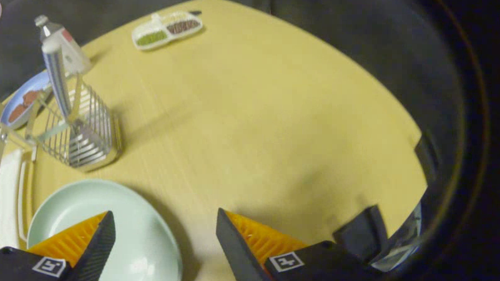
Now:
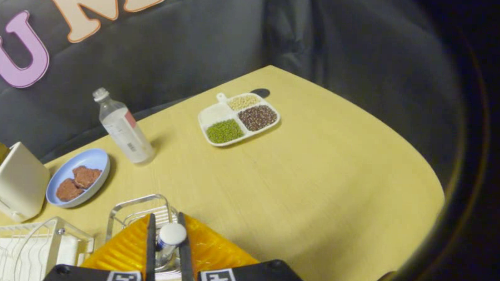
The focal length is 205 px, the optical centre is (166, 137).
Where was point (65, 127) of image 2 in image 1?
[17, 67]
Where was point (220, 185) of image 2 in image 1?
[142, 78]
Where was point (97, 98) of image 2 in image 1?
[38, 22]
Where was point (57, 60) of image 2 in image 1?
[8, 8]
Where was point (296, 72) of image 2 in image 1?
[236, 1]
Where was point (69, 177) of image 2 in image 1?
[19, 103]
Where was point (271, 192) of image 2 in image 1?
[186, 78]
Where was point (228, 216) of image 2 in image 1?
[146, 100]
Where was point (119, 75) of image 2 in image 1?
[64, 12]
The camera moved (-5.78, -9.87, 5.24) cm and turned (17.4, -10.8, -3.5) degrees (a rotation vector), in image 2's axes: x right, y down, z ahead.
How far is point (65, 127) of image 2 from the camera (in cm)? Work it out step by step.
Same point in image 1: (17, 67)
Lens distortion: too large to triangulate
Depth by eye ≈ 78.1 cm
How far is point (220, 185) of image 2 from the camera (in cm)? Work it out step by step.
Same point in image 1: (142, 78)
Lens distortion: too large to triangulate
Depth by eye ≈ 31.3 cm
